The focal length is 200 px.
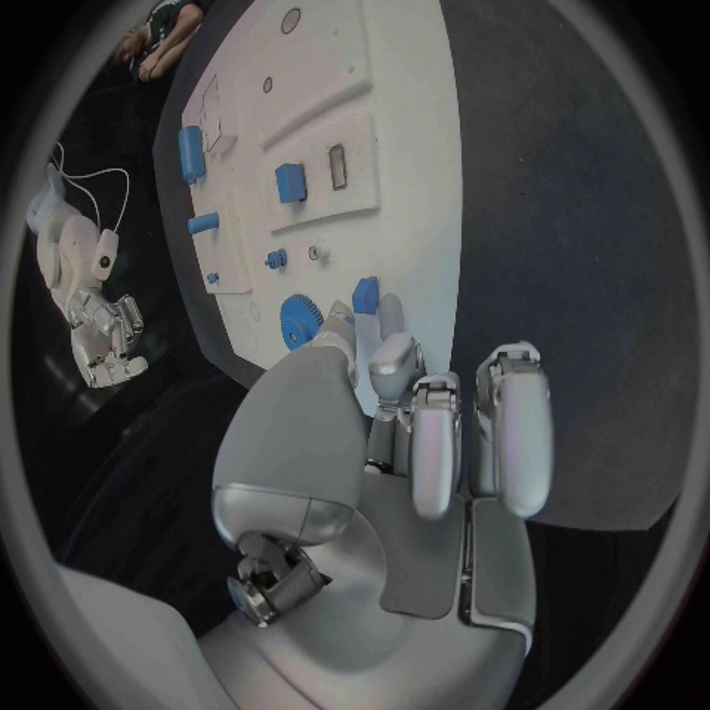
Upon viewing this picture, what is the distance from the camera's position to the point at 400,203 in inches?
4.46

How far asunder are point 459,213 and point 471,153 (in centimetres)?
3.1

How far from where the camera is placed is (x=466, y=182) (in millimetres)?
90

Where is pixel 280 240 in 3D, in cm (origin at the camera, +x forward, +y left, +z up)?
(17.7, 7.7, 9.0)

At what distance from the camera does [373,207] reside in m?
0.117

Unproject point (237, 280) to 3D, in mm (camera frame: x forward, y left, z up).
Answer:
(228, 158, 78)

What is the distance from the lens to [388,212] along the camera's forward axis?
0.392 ft

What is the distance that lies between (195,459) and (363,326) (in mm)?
658

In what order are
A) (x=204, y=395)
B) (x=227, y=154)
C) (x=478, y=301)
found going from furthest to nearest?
(x=204, y=395) > (x=227, y=154) > (x=478, y=301)

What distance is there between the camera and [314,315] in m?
0.184

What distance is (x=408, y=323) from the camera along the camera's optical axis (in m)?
0.149

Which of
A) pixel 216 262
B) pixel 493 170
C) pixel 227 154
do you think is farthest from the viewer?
pixel 216 262

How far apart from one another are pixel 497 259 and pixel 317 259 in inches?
5.05

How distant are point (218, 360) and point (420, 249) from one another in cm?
54.7

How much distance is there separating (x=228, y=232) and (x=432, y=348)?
249 mm

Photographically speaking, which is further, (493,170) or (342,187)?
(342,187)

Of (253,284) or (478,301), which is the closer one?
(478,301)

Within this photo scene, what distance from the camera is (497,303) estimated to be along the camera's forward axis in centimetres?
11.0

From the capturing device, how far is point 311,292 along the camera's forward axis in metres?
0.187

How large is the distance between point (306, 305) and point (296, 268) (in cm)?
3.2

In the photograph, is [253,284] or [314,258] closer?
[314,258]

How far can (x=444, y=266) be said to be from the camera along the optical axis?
0.118 m

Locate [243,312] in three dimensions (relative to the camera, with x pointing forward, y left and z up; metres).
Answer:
(0.274, 0.174, 0.051)
